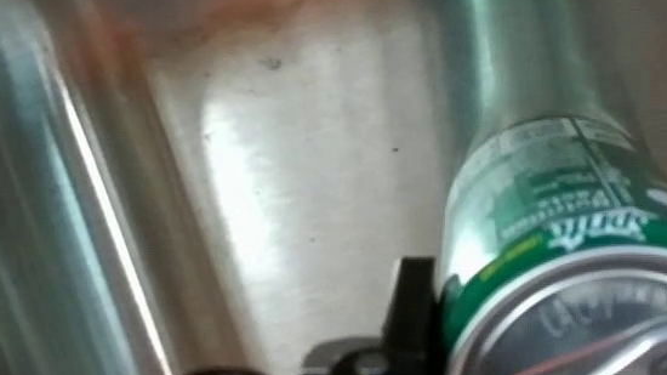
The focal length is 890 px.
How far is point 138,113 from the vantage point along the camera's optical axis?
232 mm

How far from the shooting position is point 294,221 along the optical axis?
0.246 meters

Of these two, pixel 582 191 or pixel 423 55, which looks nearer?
pixel 582 191

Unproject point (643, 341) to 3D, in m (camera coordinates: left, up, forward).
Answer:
(-0.045, -0.022, 0.125)

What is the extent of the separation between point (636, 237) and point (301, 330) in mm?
141

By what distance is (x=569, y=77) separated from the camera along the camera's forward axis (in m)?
0.228

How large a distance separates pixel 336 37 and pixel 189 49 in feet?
0.124

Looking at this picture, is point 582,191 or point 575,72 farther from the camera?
point 575,72

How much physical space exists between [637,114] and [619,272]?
11.3 centimetres

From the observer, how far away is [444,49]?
23.1 centimetres

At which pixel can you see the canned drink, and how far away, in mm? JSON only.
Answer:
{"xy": [564, 203], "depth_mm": 140}

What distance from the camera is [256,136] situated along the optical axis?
0.796 feet

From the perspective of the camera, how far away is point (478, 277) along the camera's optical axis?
13.4 centimetres

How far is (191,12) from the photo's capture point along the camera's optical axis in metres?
0.234

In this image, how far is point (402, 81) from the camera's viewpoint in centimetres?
23.4

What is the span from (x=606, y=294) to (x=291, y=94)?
0.131 meters

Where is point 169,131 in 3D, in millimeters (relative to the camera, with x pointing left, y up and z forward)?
(42, 14, 237)
